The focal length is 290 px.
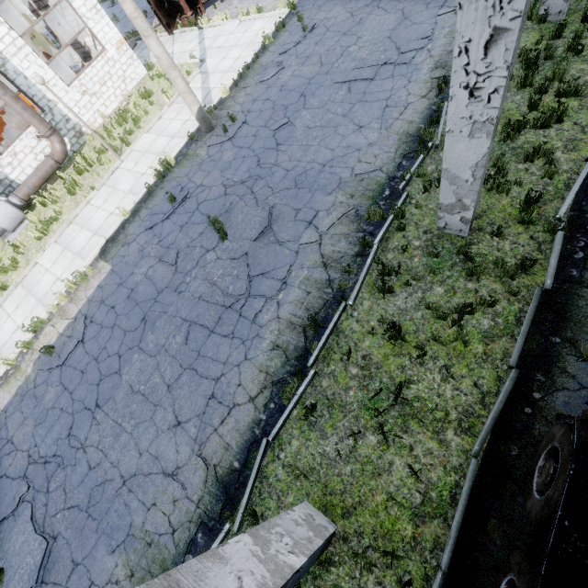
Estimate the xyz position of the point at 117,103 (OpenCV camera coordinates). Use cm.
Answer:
(-955, -1029, 1587)

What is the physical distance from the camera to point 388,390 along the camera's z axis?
17.0 ft

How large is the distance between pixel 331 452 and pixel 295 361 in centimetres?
176

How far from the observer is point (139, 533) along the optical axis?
18.4 feet

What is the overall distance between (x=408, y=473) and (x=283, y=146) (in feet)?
29.7

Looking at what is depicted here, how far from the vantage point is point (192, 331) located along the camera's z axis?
288 inches

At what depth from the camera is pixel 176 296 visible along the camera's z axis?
8031mm

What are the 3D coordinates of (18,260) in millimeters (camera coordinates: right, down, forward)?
(-11334, -1381, 12109)

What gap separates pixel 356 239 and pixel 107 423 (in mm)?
7294

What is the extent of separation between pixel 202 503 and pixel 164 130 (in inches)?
535

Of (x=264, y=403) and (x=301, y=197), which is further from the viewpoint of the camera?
(x=301, y=197)

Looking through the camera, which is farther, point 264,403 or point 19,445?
point 19,445

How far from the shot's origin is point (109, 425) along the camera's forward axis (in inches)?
273

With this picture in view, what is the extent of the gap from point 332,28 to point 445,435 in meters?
14.3

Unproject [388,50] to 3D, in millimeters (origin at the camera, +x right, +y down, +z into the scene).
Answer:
(3065, -7940, 9570)

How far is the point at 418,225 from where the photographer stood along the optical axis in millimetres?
6406

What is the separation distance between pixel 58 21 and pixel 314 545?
84.3 ft

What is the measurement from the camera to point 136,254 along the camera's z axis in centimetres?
950

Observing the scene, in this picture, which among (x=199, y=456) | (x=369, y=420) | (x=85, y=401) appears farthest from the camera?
(x=85, y=401)

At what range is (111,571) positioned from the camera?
18.0 feet

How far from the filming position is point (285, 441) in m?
5.42

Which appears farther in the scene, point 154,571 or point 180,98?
point 180,98

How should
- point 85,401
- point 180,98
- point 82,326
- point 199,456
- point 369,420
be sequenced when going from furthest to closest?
point 180,98
point 82,326
point 85,401
point 199,456
point 369,420
